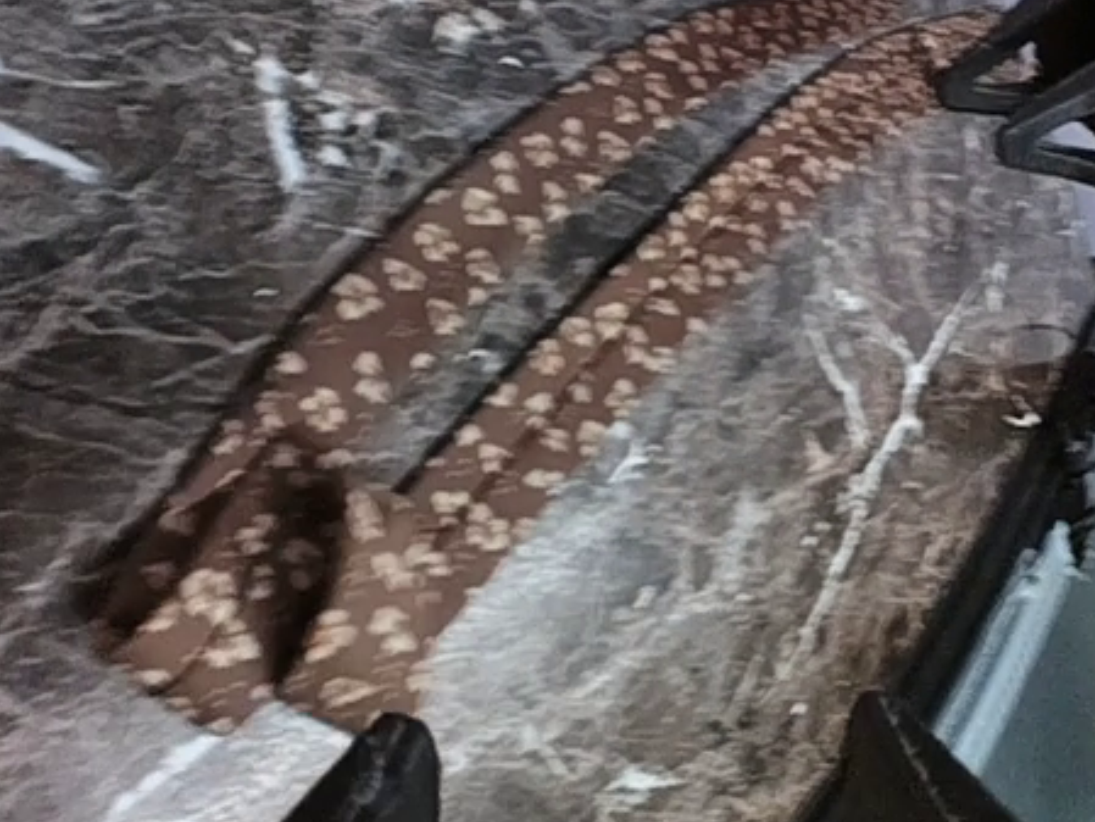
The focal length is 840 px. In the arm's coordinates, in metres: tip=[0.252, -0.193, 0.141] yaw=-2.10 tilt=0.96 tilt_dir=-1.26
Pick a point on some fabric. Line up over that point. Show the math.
Fabric: at (293, 581)
Going straight down, the gripper lands at: (329, 645)
Gap right in the picture ≈ -0.003 m
Gap up in the picture ≈ 0.012 m
Picture right, in the arm's axes = (cos(yaw), sin(yaw)) = (cos(-2.10), sin(-2.10)) = (-0.505, -0.863)
Picture up, in the arm's axes = (-sin(yaw), cos(yaw)) = (0.863, -0.505)
Move = gap right * picture right + gap up * picture up = -0.003 * (-0.505, -0.863) + 0.012 * (0.863, -0.505) = (0.012, -0.003) m
Goal = tip + move = (0.252, -0.193) + (0.012, -0.003) = (0.264, -0.196) m
Distance to move = sqrt(0.012^2 + (-0.003)^2) = 0.012 m
Lined up before moving (within 0.02 m)? 0.012 < 0.02, so yes
